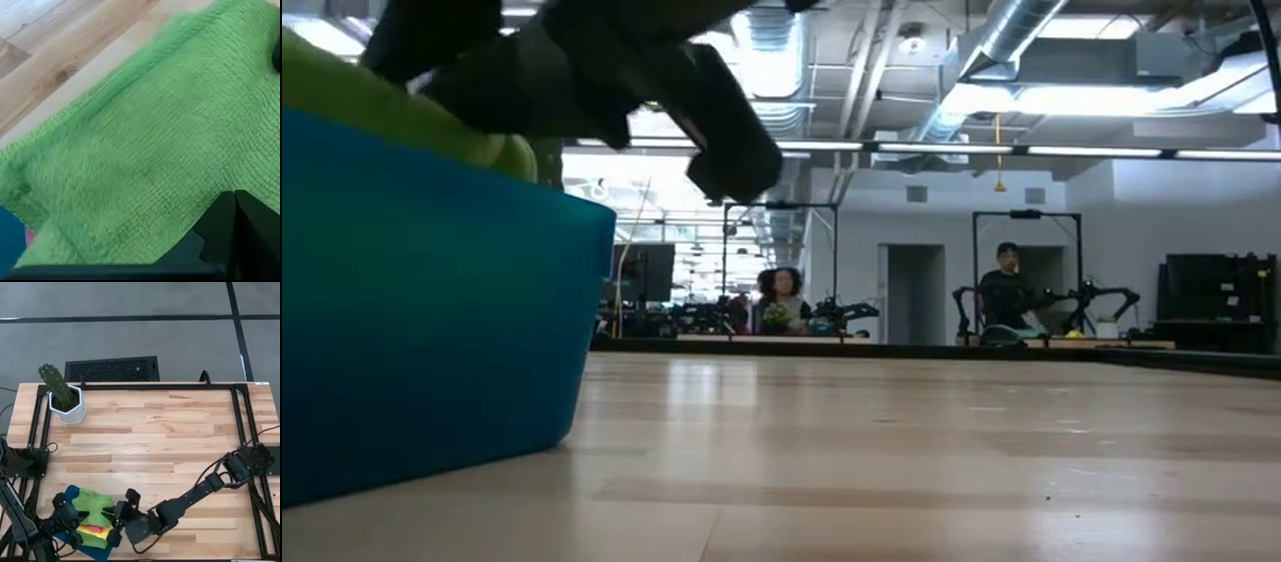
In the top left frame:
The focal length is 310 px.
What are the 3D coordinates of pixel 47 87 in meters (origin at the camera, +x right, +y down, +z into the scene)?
(-0.071, -0.041, 0.261)

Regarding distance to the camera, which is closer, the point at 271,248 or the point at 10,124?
the point at 271,248

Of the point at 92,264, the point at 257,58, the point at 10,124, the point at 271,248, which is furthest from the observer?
the point at 10,124

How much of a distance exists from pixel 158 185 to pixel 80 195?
1.01 inches

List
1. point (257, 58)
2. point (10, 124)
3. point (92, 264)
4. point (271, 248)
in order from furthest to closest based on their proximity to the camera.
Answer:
point (10, 124)
point (257, 58)
point (92, 264)
point (271, 248)

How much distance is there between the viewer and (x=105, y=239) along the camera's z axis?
0.10 m

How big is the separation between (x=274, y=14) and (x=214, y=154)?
7.1 centimetres

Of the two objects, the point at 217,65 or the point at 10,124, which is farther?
the point at 10,124

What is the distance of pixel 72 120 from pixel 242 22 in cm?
7.9

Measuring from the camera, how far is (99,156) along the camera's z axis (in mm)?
111

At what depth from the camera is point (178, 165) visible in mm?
108

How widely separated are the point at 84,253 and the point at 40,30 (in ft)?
0.82

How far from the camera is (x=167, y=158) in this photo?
10.9 centimetres

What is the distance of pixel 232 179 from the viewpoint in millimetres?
103

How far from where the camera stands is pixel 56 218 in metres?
0.11

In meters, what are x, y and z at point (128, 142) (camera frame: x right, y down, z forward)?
(-0.004, 0.001, 0.112)

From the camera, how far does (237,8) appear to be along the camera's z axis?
12.6cm

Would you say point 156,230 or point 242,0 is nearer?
point 156,230

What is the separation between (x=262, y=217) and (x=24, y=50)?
266mm

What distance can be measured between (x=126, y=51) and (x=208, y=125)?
184mm

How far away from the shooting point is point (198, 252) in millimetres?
61

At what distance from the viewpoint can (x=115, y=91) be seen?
0.12 meters

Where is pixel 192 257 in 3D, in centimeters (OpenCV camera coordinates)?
(1.0, 2.3, 5.9)
